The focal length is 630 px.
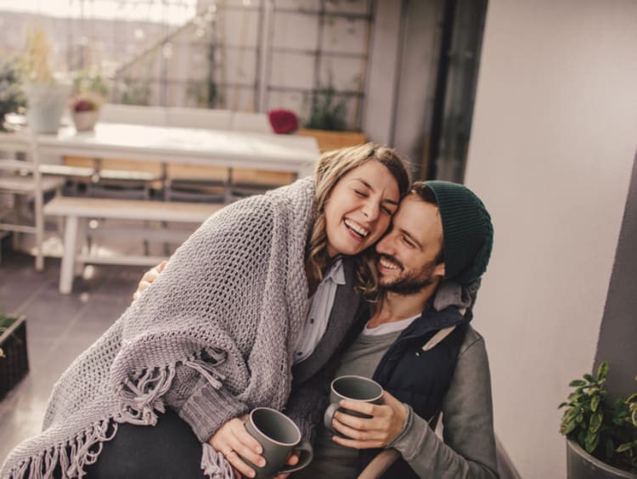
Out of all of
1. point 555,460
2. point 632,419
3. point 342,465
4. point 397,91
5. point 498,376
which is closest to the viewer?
point 632,419

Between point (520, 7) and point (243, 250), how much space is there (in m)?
1.77

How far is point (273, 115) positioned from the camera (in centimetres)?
509

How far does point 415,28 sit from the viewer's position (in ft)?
20.5

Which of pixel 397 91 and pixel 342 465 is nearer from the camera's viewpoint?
pixel 342 465

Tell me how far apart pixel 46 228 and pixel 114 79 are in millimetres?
2603

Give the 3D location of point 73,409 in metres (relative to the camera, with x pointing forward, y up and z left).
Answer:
(1.31, -0.35, 0.51)

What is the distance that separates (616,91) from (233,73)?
6182 mm

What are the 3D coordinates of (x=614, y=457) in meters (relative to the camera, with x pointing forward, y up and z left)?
(1.32, -0.46, -0.62)

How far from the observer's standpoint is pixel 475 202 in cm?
138

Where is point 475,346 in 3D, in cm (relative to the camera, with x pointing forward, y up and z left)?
(140, -24, -35)

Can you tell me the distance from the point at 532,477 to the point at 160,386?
1.33 meters

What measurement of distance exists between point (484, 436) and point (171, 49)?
6.68 meters

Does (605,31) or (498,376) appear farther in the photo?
(498,376)

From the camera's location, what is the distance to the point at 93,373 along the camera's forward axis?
1.34m

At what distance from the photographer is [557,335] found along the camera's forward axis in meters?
1.88

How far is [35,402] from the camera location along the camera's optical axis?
104 inches

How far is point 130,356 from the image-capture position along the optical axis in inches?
49.0

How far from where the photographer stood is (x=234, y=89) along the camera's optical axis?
24.1 feet

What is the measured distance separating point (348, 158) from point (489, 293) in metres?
1.39

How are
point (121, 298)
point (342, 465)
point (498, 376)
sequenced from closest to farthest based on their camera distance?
point (342, 465) → point (498, 376) → point (121, 298)

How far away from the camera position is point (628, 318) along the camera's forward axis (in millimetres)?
1467

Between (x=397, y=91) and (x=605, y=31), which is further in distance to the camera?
(x=397, y=91)
